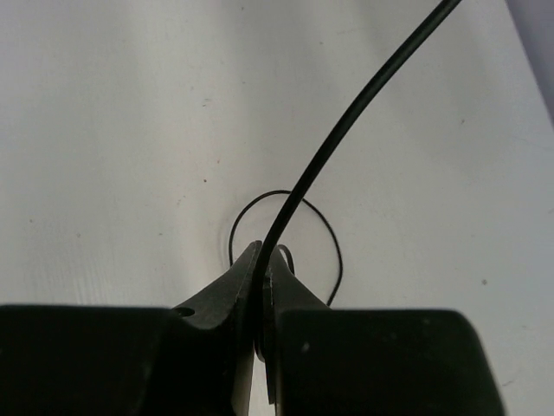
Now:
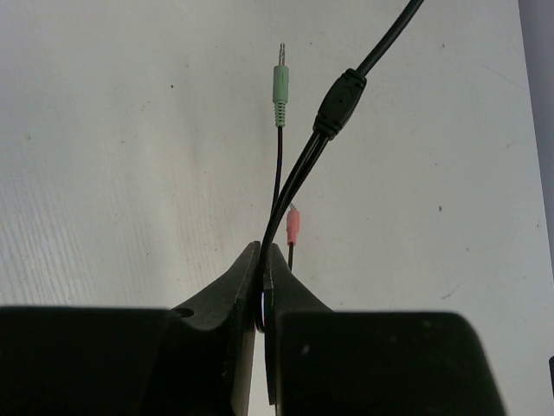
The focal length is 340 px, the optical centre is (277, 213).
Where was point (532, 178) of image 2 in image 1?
out of view
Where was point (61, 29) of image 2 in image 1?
[112, 142]
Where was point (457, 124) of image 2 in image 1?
[489, 194]
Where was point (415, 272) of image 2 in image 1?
hidden
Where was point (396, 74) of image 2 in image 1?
[418, 152]
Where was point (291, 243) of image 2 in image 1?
hidden
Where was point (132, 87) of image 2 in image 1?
[169, 184]
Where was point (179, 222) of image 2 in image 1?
hidden
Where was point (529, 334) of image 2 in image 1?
out of view
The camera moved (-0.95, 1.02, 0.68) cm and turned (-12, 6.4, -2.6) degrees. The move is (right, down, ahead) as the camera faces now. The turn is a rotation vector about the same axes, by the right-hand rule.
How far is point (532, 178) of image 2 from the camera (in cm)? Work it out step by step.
In image 1: out of view, so can't triangulate
Depth ~ 49.8 cm
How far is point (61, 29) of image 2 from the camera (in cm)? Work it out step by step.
In image 1: (112, 142)
Lens distortion: small
Corrected for the turn = (112, 142) rotated by (12, -6.4, 2.6) degrees = (53, 46)
Shift in y = 46 - 29 = 17 px
Pixels from centre = 46 - 213 = -167 px
Depth = (focal length * move down - pixels from centre * move ahead) / shift = (340 * 1.02 - (-167) * 0.68) / 17 = (346.8 - (-113.56)) / 17 = 460.36 / 17 = 27.1 cm
